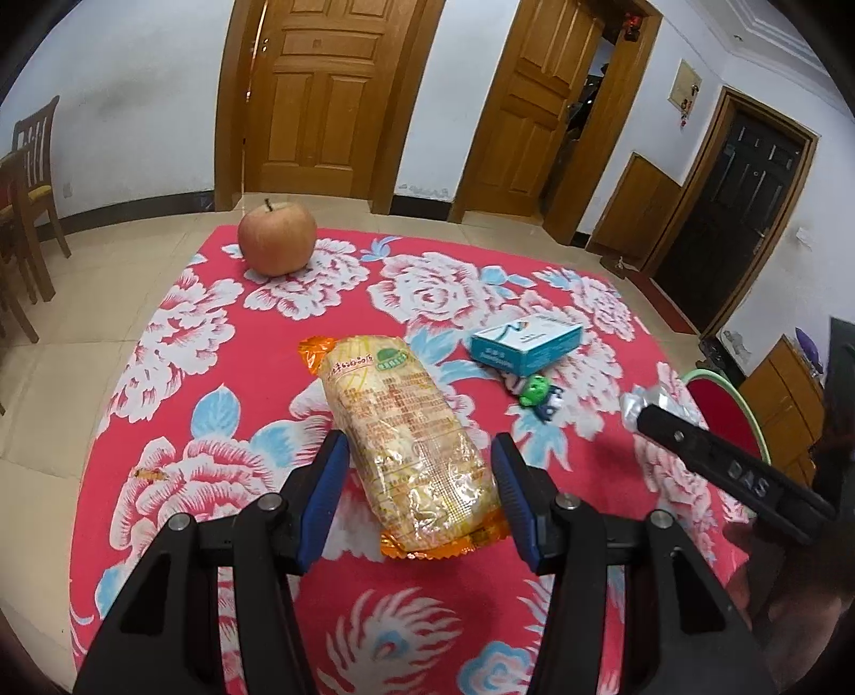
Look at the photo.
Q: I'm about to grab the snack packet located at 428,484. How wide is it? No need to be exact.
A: 4 centimeters
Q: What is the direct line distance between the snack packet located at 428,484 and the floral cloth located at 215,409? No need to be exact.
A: 14 centimeters
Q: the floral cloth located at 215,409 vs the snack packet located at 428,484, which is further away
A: the floral cloth
